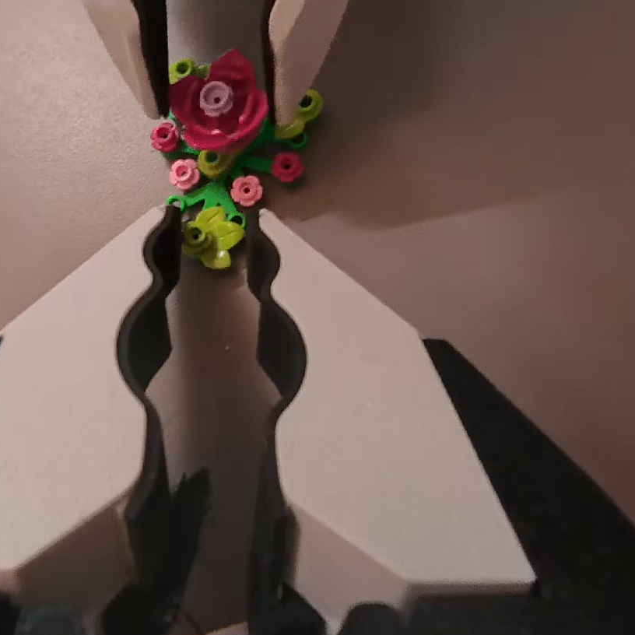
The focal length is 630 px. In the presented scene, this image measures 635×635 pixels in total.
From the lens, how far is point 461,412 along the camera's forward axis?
0.089 metres

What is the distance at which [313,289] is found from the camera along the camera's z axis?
10.8 cm

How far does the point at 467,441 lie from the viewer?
8.4 cm

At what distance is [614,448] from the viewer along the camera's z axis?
147 millimetres

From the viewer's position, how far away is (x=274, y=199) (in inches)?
6.09

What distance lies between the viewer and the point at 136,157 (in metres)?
0.157
